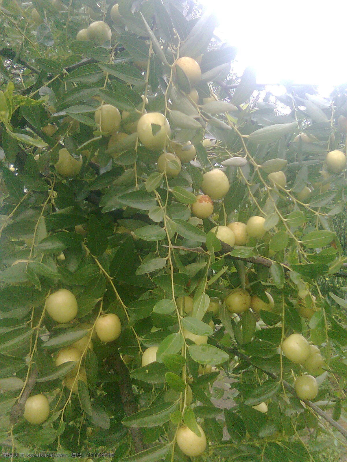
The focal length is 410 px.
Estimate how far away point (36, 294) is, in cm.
40.2
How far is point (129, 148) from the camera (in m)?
0.39
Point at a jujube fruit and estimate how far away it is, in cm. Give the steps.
Location: (153, 131)
Endpoints: (150, 112), (157, 150)
Size in the image = √((157 − 150)² + (150 − 112)²) = 39 px
Physical size ≈ 3.4 cm
Distance from the camera = focal length × physical size ÷ size in the image = 410 × 3.4 ÷ 39 = 35.7 cm
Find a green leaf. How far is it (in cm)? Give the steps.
Location: (151, 416)
Endpoints: (123, 424), (177, 408)
Size in the image = √((177 − 123)² + (424 − 408)²) = 56 px
Physical size ≈ 4.7 cm
Distance from the camera = focal length × physical size ÷ size in the image = 410 × 4.7 ÷ 56 = 34.4 cm
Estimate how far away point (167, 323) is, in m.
0.36
